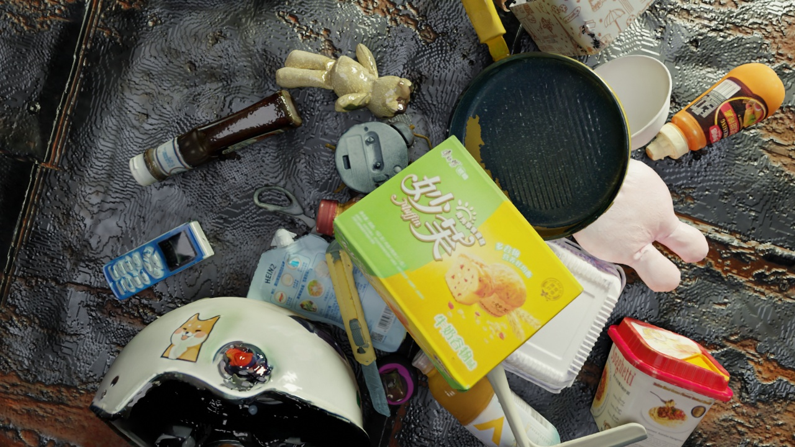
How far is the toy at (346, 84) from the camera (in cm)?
65.2
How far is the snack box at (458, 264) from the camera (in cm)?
57.9
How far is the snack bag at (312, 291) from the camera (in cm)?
66.4
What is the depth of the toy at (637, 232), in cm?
65.2
